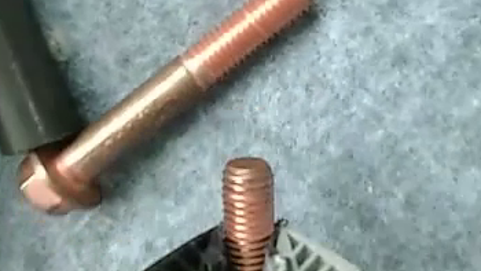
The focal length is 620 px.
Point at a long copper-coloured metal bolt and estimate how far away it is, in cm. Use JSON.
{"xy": [55, 175], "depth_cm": 13.3}
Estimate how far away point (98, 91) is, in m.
0.141
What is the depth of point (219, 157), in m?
0.145
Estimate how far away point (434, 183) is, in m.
0.143
